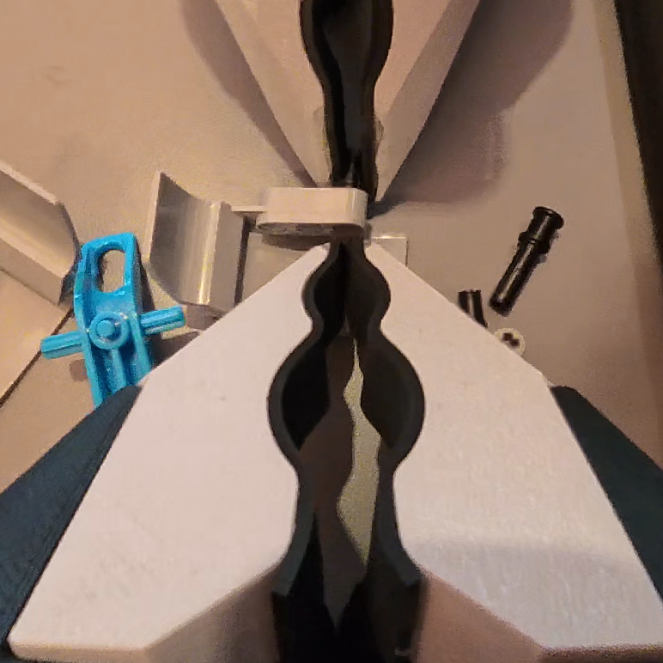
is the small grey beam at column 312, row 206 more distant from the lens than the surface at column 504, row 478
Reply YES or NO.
YES
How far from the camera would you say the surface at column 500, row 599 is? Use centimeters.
6.7 cm
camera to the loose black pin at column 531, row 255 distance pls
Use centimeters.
14.9 cm
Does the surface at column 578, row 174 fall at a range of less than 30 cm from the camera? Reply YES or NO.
YES
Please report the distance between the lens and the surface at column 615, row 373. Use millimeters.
149 mm
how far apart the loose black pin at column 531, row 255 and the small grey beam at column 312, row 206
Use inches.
1.9 in
